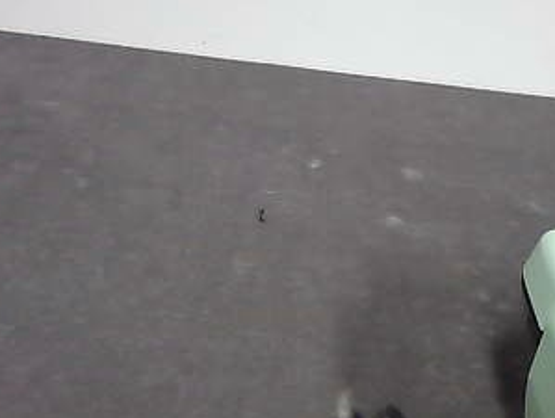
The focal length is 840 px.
### I'd like to know the distance between the spot at (x=232, y=181) and the spot at (x=370, y=64). [meters] No need to be exact. Format: JSON
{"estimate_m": 0.25}

### How much distance separates the camera from the spot at (x=370, y=64)? [meters] No need to be exact. Format: JSON
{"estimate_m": 0.72}

### The spot at (x=544, y=363) closer than the spot at (x=75, y=86)? Format: JSON
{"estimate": true}

